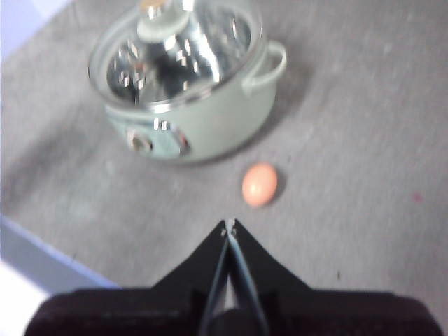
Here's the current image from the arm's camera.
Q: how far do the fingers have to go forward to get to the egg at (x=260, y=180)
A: 0.245 metres
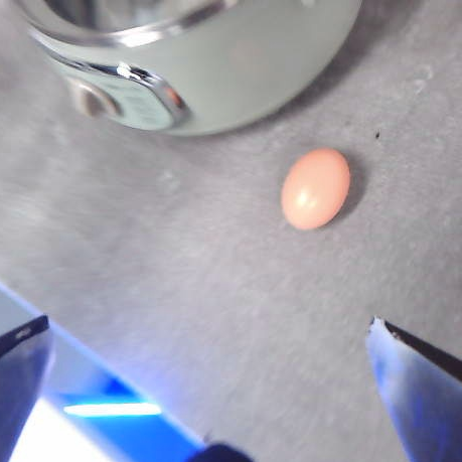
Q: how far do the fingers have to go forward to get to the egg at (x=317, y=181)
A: 0.180 metres
